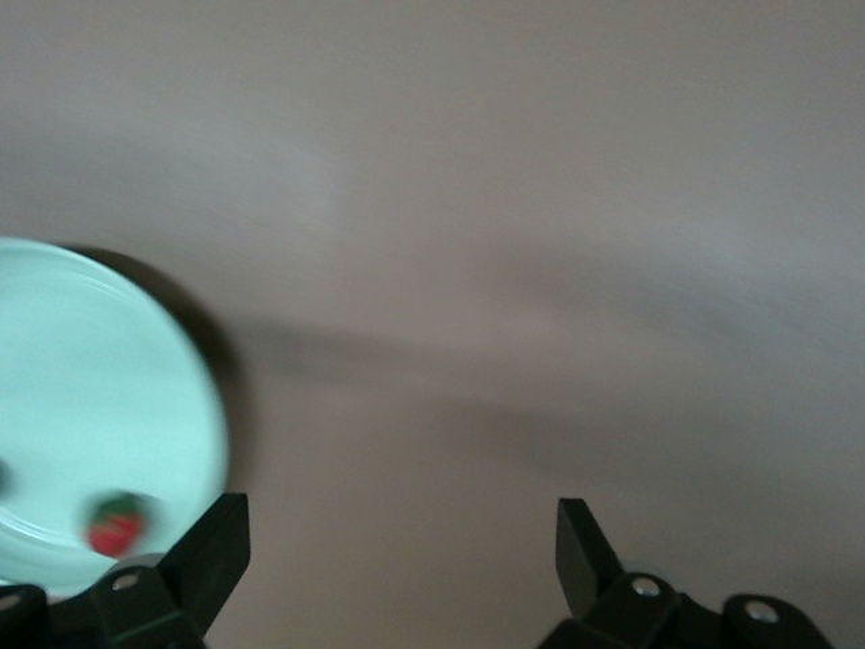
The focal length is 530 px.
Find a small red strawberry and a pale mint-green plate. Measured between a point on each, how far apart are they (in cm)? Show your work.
Small red strawberry: pixel (115, 526), depth ≈ 28.9 cm
Pale mint-green plate: pixel (110, 399), depth ≈ 29.3 cm
Gap in the image plane ≈ 7.0 cm
Depth gap = 29.3 - 28.9 = 0.4 cm
Distance = √(gap in the image plane² + depth gap²) = √(7.0² + 0.4²) = 7.0 cm
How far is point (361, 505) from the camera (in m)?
0.307
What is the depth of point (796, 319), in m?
0.279
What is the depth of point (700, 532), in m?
0.304
